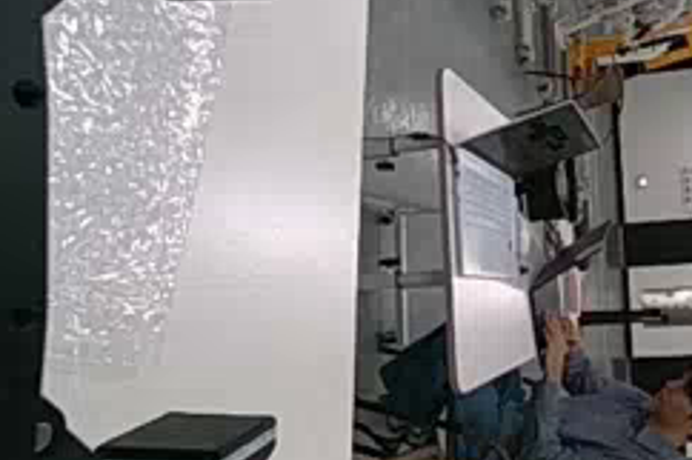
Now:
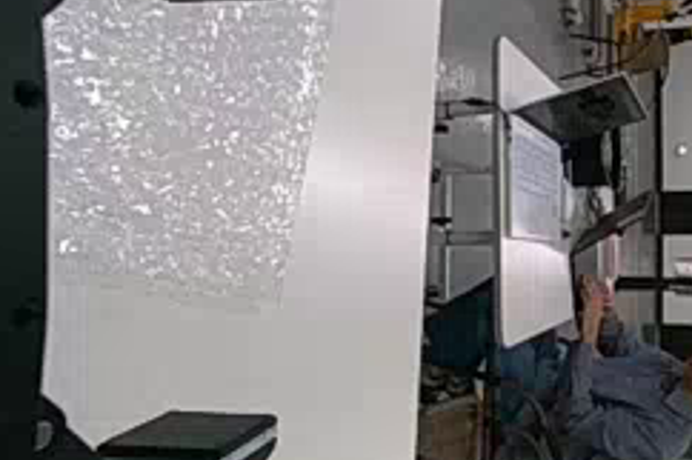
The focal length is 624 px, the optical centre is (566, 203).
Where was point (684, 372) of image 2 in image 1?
[654, 407]
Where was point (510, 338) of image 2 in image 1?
[467, 382]
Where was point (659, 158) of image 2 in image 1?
[620, 191]
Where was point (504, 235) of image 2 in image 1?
[456, 274]
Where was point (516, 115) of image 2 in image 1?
[463, 149]
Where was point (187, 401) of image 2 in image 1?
out of view
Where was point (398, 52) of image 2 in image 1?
[318, 78]
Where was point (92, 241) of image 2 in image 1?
out of view
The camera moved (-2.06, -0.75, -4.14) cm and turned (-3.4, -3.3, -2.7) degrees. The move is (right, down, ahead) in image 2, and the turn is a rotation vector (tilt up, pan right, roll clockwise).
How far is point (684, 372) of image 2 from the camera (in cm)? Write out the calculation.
In image 1: (654, 407)
Lens distortion: small
With the camera's turn undone = (654, 407) rotated by (3.4, 3.3, 2.7) degrees = (680, 373)
Shift in x = 680 - 684 = -4 px, too small to triangulate
Depth by eye ≈ 183.3 cm
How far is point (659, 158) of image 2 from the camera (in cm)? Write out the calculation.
In image 1: (620, 191)
Lens distortion: small
With the camera's turn undone = (620, 191) rotated by (3.4, 3.3, 2.7) degrees = (658, 157)
Shift in x = 658 - 659 = -1 px, too small to triangulate
Depth by eye ≈ 774.1 cm
